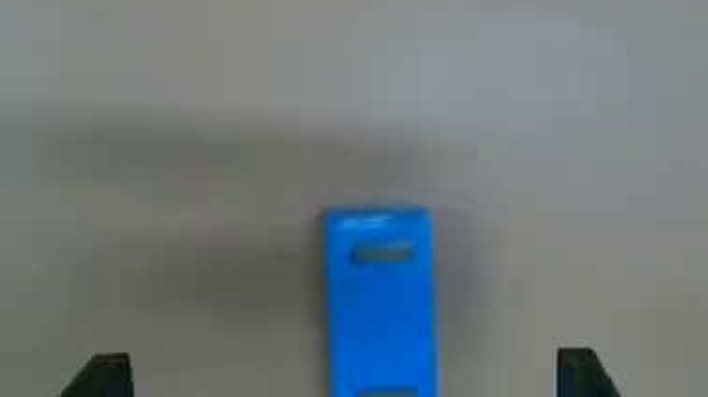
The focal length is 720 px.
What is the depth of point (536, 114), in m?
0.39
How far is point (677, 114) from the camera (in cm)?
38.7
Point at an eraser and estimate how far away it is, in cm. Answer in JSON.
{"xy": [383, 314], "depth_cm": 35.2}
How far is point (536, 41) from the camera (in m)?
0.39
